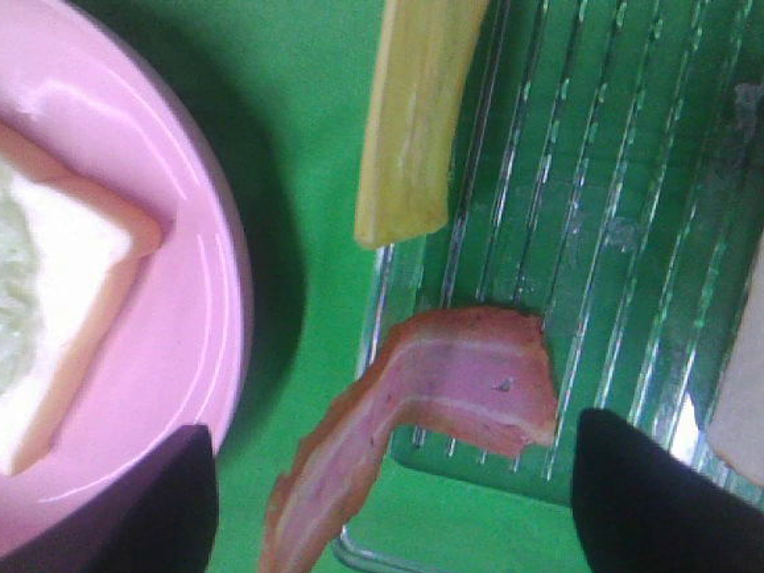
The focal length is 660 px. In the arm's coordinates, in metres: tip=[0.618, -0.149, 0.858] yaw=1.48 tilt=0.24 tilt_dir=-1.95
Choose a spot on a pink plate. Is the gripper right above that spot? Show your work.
Pink plate: pixel (42, 66)
Where the gripper would land: (451, 292)
Offset right in the image ≈ -0.141 m
Offset up in the image ≈ 0.072 m
Image right, in the arm's axes = (cos(yaw), sin(yaw)) = (cos(1.48), sin(1.48)) = (0.091, 0.996)
Image up, in the arm's axes = (-sin(yaw), cos(yaw)) = (-0.996, 0.091)
Move = offset right × image right + offset up × image up = -0.141 × (0.091, 0.996) + 0.072 × (-0.996, 0.091) = (-0.085, -0.134) m
Goal = tip + move = (0.618, -0.149) + (-0.085, -0.134) = (0.533, -0.283) m
Distance to move = √((-0.085)² + (-0.134)²) = 0.159 m
Lined up (within 0.02 m)? 0.159 ≥ 0.02, so no
